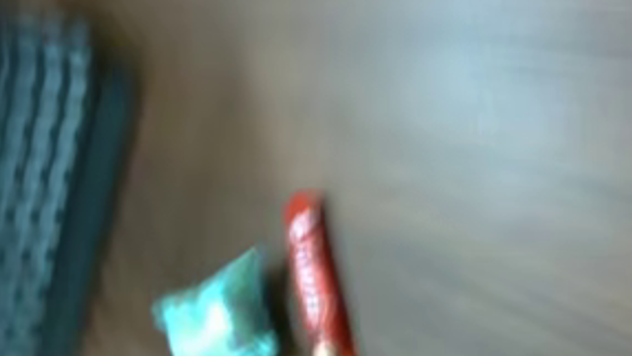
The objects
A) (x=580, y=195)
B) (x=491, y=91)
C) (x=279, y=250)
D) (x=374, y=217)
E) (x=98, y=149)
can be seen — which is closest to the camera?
(x=580, y=195)

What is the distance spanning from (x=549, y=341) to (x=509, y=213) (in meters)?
0.067

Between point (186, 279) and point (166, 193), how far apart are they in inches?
3.03

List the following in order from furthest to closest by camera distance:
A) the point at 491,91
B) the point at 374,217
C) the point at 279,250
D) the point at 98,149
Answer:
the point at 98,149 → the point at 279,250 → the point at 374,217 → the point at 491,91

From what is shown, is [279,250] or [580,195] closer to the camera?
[580,195]

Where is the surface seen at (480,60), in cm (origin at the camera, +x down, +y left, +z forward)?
(-6.2, -8.8, 38.7)

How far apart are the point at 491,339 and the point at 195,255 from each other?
0.871 ft

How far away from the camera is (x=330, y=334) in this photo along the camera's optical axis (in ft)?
1.408

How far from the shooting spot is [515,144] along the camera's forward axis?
0.367 m

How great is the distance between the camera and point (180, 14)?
59.8 centimetres

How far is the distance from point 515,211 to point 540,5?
10.4cm

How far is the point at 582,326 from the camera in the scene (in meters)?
0.331

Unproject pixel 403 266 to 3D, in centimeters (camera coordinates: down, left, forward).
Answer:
(5.1, -5.0, 41.1)

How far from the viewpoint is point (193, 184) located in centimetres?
56.5

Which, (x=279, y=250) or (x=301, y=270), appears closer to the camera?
(x=301, y=270)

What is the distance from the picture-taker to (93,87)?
0.613 meters

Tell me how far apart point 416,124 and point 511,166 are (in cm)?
6.7

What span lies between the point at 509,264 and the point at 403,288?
0.070 meters

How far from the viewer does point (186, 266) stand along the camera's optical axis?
563 mm

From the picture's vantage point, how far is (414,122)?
415mm

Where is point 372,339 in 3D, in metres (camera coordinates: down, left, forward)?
(0.096, -0.034, 0.422)

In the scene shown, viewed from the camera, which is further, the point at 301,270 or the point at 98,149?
the point at 98,149

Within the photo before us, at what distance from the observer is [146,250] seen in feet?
1.986
